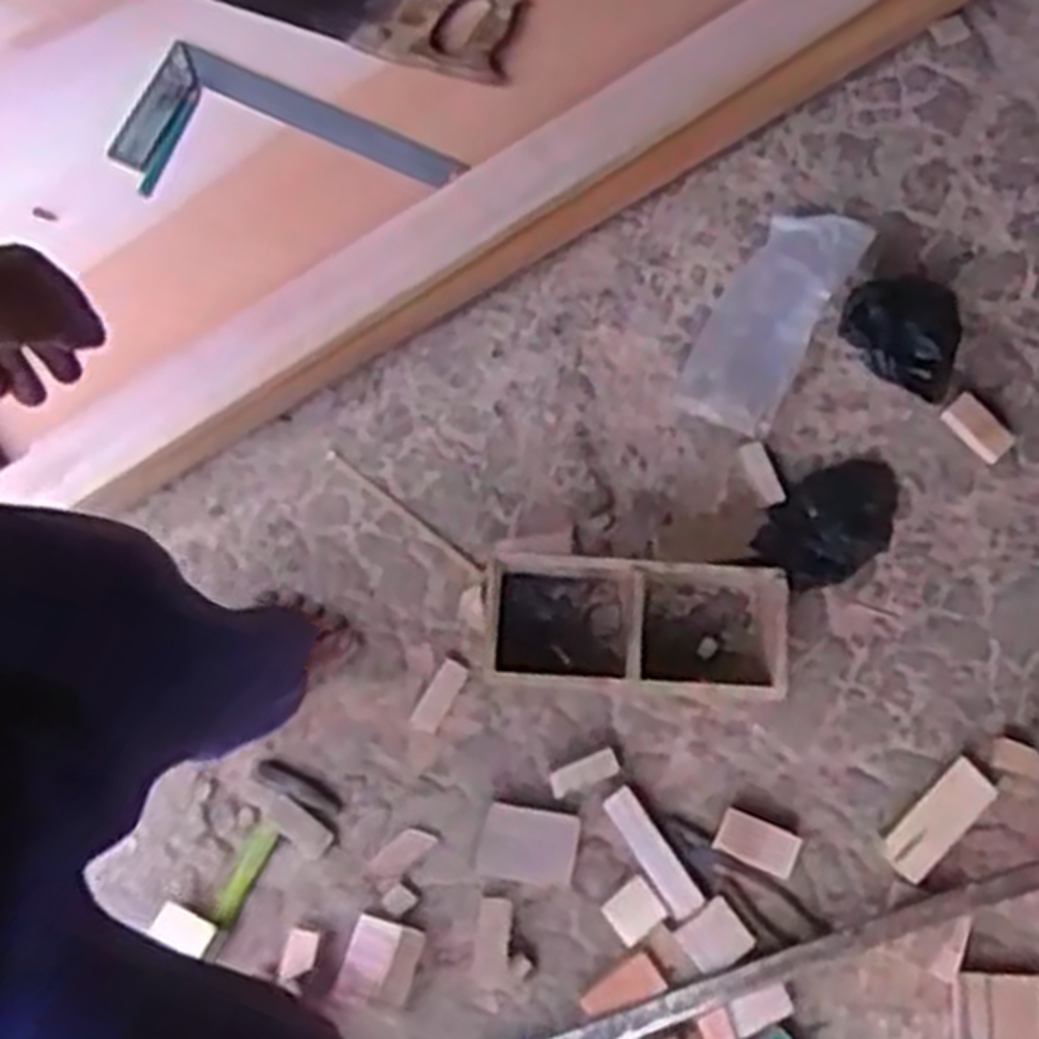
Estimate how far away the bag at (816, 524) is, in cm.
138.7
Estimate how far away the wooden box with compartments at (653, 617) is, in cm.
132.2
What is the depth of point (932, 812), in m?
1.30
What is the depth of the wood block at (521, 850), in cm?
129.2
